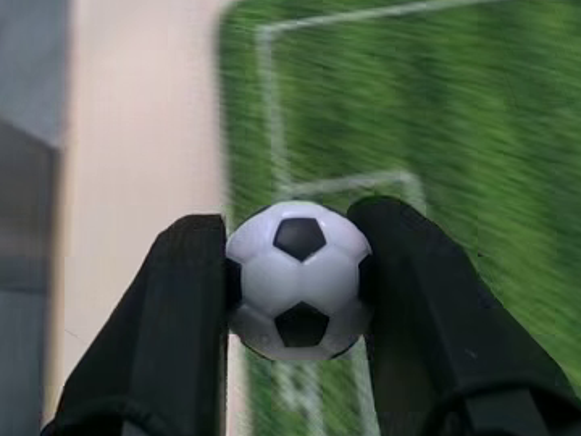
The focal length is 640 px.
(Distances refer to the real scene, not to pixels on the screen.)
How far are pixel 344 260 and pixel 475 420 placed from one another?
0.099ft

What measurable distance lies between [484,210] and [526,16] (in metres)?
0.06

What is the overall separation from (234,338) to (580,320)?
0.07 m

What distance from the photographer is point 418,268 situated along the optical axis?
0.08m

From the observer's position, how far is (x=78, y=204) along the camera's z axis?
0.556ft

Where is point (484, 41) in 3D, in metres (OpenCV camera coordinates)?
(0.050, -0.046, 0.165)

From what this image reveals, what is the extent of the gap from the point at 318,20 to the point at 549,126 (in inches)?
2.61

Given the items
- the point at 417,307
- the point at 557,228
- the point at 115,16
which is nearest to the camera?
the point at 417,307

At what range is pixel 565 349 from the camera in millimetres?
135

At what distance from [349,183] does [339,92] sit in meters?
0.03

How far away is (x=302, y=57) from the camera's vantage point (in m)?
0.17

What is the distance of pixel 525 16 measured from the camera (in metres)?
0.17

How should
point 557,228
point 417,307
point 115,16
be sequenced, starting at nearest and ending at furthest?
point 417,307, point 557,228, point 115,16

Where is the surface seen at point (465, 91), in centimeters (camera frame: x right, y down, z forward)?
(4.4, -3.2, 16.0)

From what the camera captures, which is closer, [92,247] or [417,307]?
[417,307]

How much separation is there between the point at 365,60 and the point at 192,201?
0.191ft

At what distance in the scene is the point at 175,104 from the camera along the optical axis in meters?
0.17

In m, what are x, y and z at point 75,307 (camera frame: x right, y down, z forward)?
(-0.054, 0.022, 0.158)

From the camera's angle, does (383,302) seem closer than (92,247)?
Yes

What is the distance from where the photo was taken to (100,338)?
6.8 centimetres

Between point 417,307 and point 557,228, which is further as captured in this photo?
point 557,228

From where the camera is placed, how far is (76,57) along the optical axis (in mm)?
187

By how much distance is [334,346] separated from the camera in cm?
8.7
